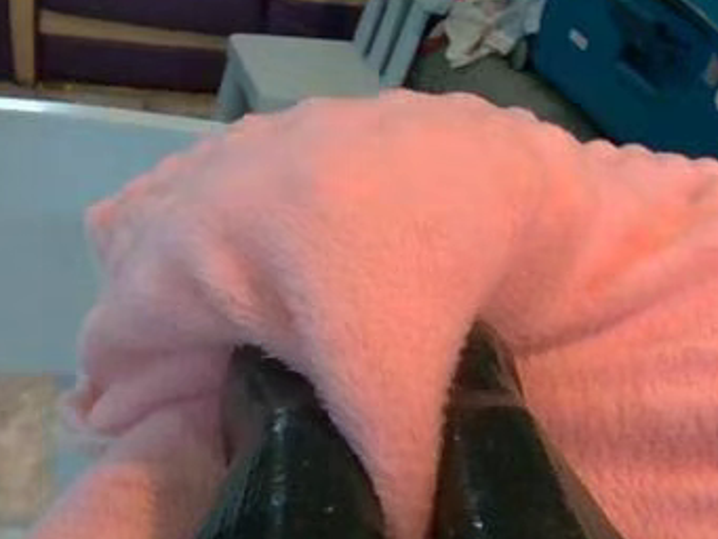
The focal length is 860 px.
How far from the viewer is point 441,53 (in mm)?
1464

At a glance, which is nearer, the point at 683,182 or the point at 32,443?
the point at 683,182

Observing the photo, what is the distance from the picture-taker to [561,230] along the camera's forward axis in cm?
10.6

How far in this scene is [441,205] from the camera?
8.6 centimetres

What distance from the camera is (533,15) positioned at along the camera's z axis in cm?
133.8

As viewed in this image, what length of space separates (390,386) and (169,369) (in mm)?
46

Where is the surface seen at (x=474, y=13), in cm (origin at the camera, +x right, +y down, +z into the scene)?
(18.8, -42.0, 142.8)

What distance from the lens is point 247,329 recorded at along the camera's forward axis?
84 mm

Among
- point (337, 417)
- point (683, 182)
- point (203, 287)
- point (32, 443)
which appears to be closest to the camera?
point (337, 417)

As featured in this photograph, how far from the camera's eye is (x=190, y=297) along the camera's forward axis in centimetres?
9.3

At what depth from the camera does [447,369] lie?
73 mm

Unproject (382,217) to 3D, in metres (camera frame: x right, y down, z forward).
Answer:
(0.002, -0.005, 0.081)

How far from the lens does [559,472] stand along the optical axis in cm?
6.7

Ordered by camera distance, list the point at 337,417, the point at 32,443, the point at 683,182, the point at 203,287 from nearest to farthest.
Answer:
1. the point at 337,417
2. the point at 203,287
3. the point at 683,182
4. the point at 32,443

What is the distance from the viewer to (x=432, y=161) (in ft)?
0.31

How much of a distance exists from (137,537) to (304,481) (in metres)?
0.03

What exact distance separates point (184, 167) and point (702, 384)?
74 millimetres

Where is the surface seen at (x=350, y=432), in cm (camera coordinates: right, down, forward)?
(-0.1, 1.3, 6.8)

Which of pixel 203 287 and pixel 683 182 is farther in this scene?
pixel 683 182

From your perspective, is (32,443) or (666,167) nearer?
(666,167)

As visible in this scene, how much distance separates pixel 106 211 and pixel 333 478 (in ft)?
0.29

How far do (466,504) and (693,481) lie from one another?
42mm
